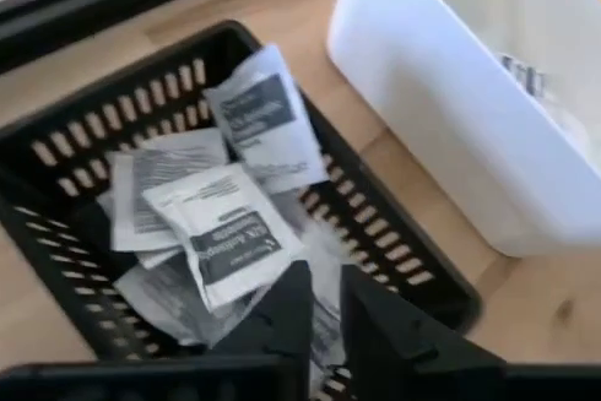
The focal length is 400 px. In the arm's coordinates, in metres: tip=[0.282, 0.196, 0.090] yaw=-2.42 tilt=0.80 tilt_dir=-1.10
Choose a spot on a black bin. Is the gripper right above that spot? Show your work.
Black bin: pixel (33, 152)
Where the gripper would land: (274, 323)
Error right in the image: about -0.096 m
Error up in the image: about 0.048 m
Image right, in the arm's axes = (cos(yaw), sin(yaw)) = (cos(-2.42), sin(-2.42)) = (-0.751, -0.661)
Image up, in the arm's axes = (-sin(yaw), cos(yaw)) = (0.661, -0.751)
Move = error right * image right + error up * image up = -0.096 * (-0.751, -0.661) + 0.048 * (0.661, -0.751) = (0.104, 0.027) m
Goal = tip + move = (0.282, 0.196) + (0.104, 0.027) = (0.386, 0.223) m
Length of the move = sqrt(0.104^2 + 0.027^2) = 0.107 m
Lined up (within 0.02 m)? 0.107 >= 0.02, so no
